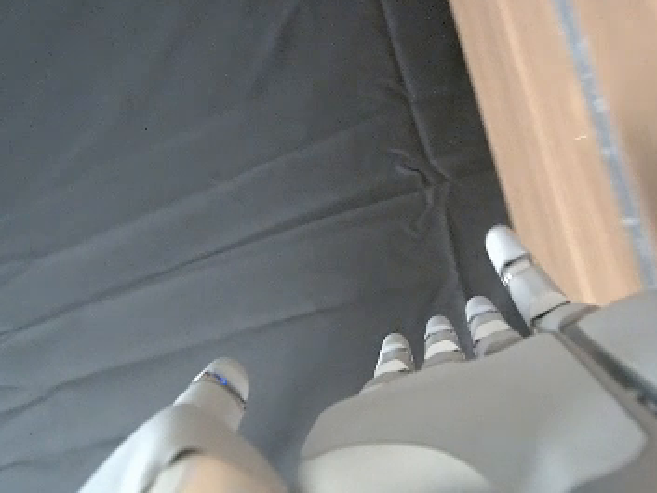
Operator: Judging from the image, how far is point <473, 123> from the black curtain near <164, 196>, in millimetres?
Robot: 432
Operator: How far is it from point <283, 389> over to point <278, 348>, in millimetres?
Robot: 47
Operator: Along the optical axis, what's the offset from point <283, 389> to the black curtain near <164, 196>, in millimetres?
Robot: 88
Operator: Am I right that point <107, 263> is closer to the camera than point <397, 227>, or not? (yes/no)
Robot: No
Operator: What's the distance to point <473, 123> from the camera position, in millimetres?
Robot: 523
